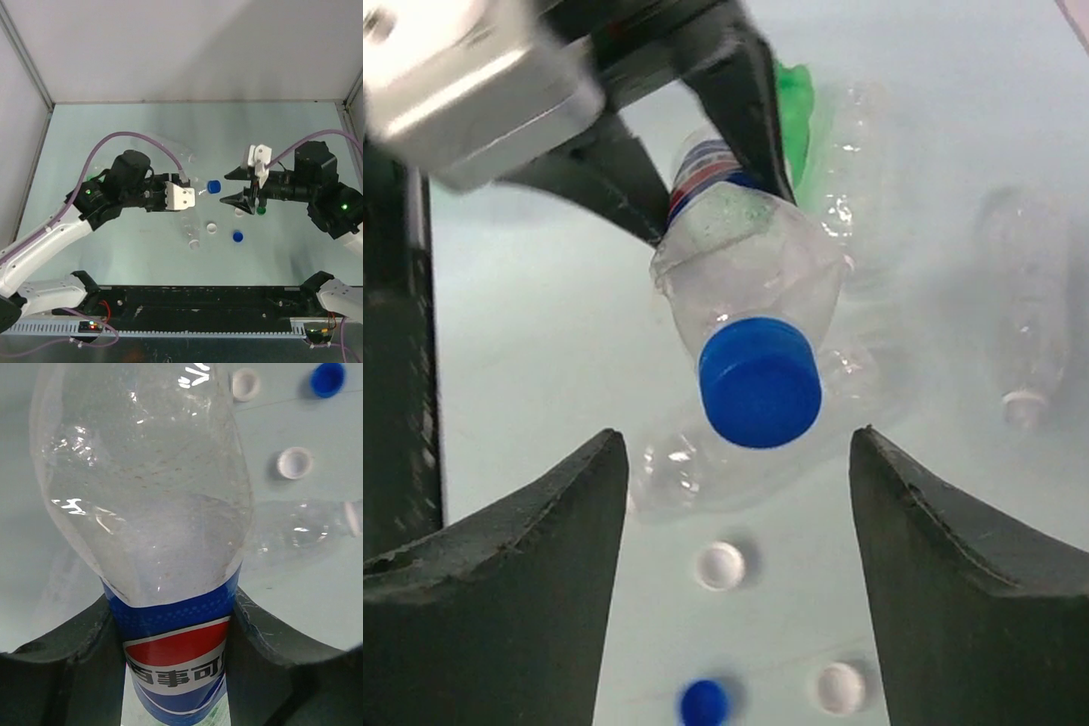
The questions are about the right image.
Determine how far the end effector tips are from the blue cap located at 758,380.
1.7 cm.

